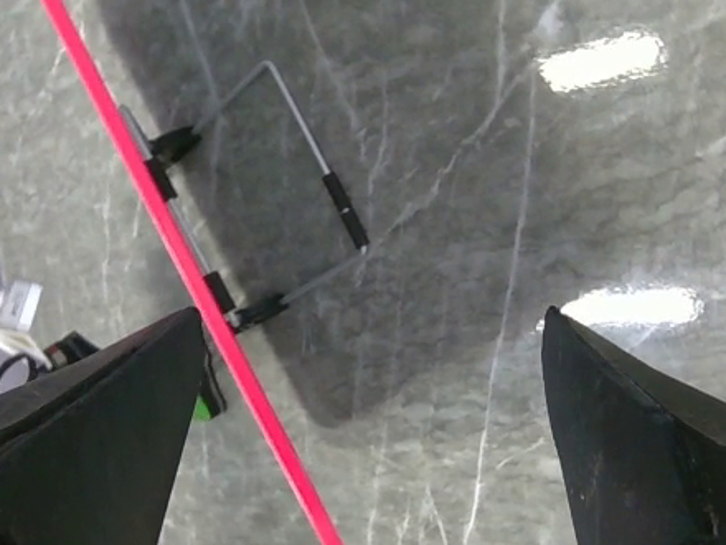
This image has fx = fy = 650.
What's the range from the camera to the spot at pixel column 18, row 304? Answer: 20.2 in
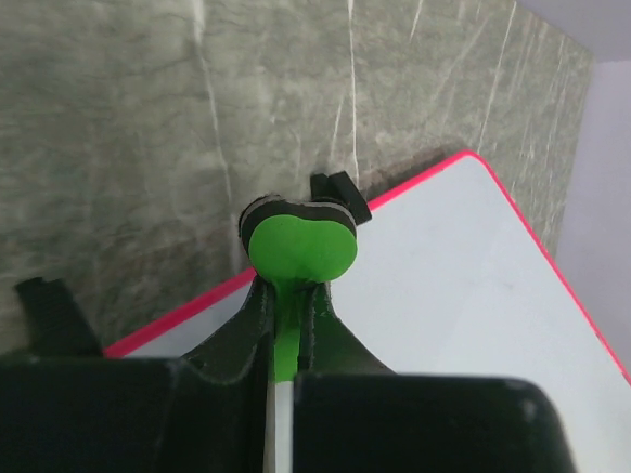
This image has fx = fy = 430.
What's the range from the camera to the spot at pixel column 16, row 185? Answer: 5.6 in
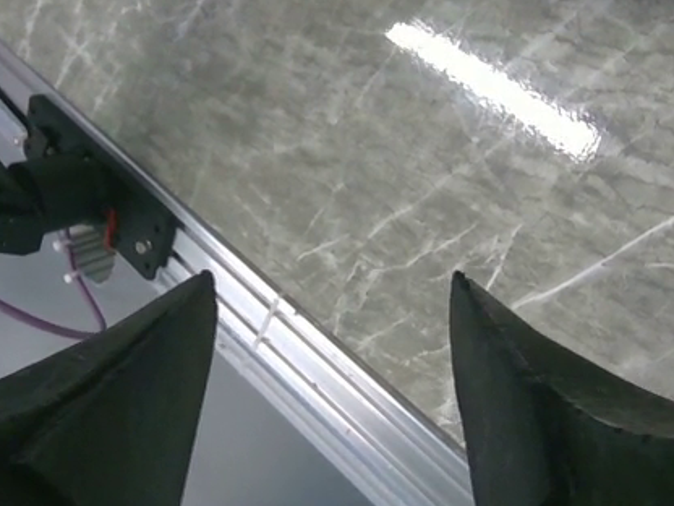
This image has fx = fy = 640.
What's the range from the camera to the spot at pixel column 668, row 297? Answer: 11.9 in
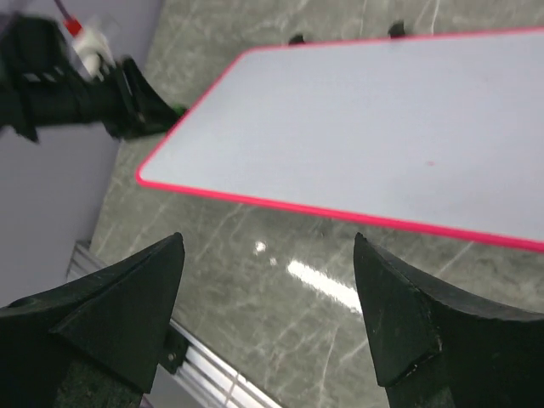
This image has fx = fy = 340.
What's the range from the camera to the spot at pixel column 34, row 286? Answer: 29.1 in
